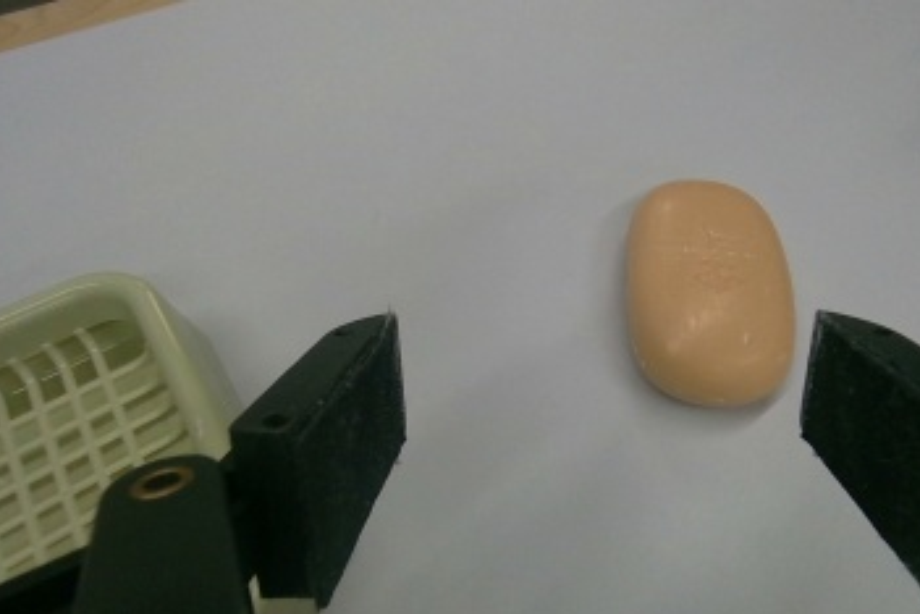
**would the soap be more than 10 centimetres across
Write 1 for yes and 0 for no.**
0

**Tell me the distance from the viewpoint to the soap. I need it in centimeters. Number only.**
18.9

